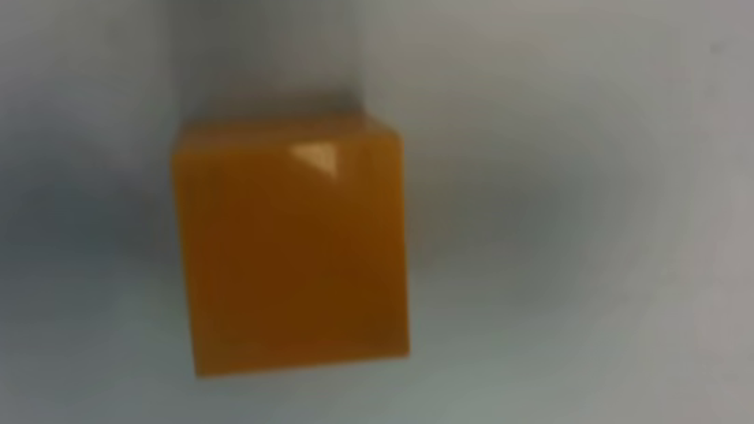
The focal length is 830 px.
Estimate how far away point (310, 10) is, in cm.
17.3
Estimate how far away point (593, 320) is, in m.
0.201
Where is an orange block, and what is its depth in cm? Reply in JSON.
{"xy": [291, 218], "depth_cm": 14.5}
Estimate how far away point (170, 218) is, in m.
0.184
